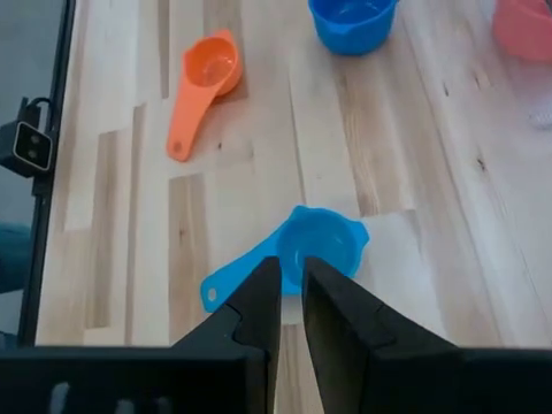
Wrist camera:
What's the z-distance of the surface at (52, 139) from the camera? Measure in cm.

42.3cm

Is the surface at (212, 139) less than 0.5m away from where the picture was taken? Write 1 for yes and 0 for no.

1

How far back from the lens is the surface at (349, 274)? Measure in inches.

11.1in

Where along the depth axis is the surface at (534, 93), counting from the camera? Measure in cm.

32.4cm

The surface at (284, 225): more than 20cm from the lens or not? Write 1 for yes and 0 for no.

1

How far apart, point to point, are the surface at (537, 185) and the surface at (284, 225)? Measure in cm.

20.1cm

